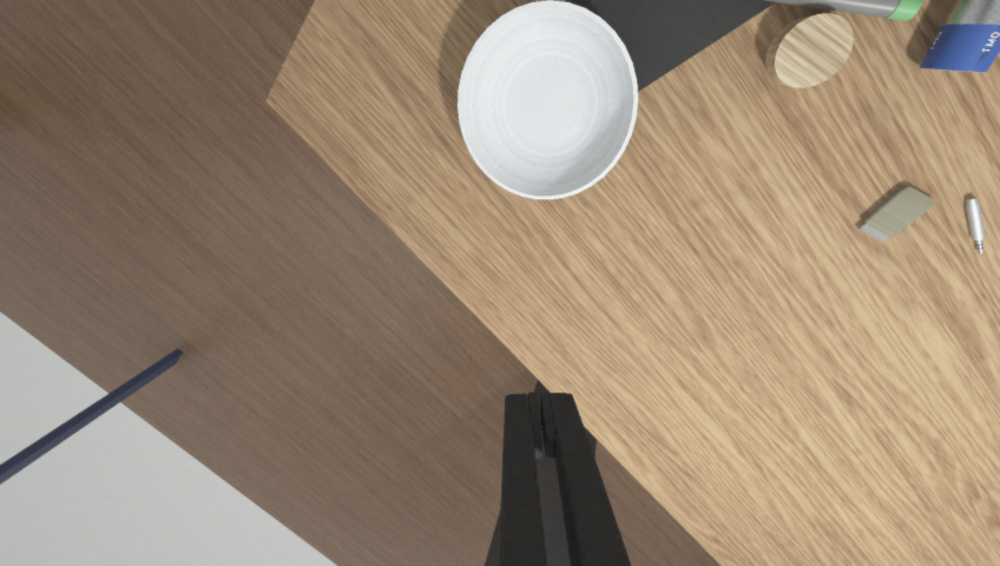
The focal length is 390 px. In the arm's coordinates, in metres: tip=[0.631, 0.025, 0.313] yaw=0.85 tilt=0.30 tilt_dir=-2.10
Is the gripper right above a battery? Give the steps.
Battery: pixel (966, 38)
Going straight down, the gripper lands at: (601, 166)
Error right in the picture ≈ 0.212 m
Error up in the picture ≈ 0.088 m
Picture right, in the arm's axes = (cos(yaw), sin(yaw)) = (cos(0.85), sin(0.85)) = (0.660, 0.751)
Picture up, in the arm's axes = (-sin(yaw), cos(yaw)) = (-0.751, 0.660)
Move = error right × picture right + error up × picture up = 0.212 × (0.660, 0.751) + 0.088 × (-0.751, 0.660) = (0.074, 0.217) m
Target = tip + move = (0.631, 0.025) + (0.074, 0.217) = (0.705, 0.242) m
Distance to move = √(0.074² + 0.217²) = 0.229 m
Lined up (within 0.02 m)? 0.229 ≥ 0.02, so no
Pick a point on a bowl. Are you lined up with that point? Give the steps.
Bowl: pixel (547, 99)
Going straight down, the gripper lands at: (601, 166)
Error right in the picture ≈ -0.054 m
Error up in the picture ≈ 0.050 m
Picture right, in the arm's axes = (cos(yaw), sin(yaw)) = (cos(0.85), sin(0.85)) = (0.660, 0.751)
Picture up, in the arm's axes = (-sin(yaw), cos(yaw)) = (-0.751, 0.660)
Move = error right × picture right + error up × picture up = -0.054 × (0.660, 0.751) + 0.050 × (-0.751, 0.660) = (-0.073, -0.008) m
Target = tip + move = (0.631, 0.025) + (-0.073, -0.008) = (0.558, 0.017) m
Distance to move = √((-0.073)² + (-0.008)²) = 0.073 m
Lined up (within 0.02 m)? 0.073 ≥ 0.02, so no
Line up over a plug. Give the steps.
Plug: pixel (895, 212)
Going straight down, the gripper lands at: (601, 166)
Error right in the picture ≈ 0.235 m
Error up in the picture ≈ -0.032 m
Picture right, in the arm's axes = (cos(yaw), sin(yaw)) = (cos(0.85), sin(0.85)) = (0.660, 0.751)
Picture up, in the arm's axes = (-sin(yaw), cos(yaw)) = (-0.751, 0.660)
Move = error right × picture right + error up × picture up = 0.235 × (0.660, 0.751) + (-0.032) × (-0.751, 0.660) = (0.179, 0.155) m
Target = tip + move = (0.631, 0.025) + (0.179, 0.155) = (0.810, 0.180) m
Distance to move = √(0.179² + 0.155²) = 0.237 m
Lined up already (within 0.02 m)? 0.237 ≥ 0.02, so no
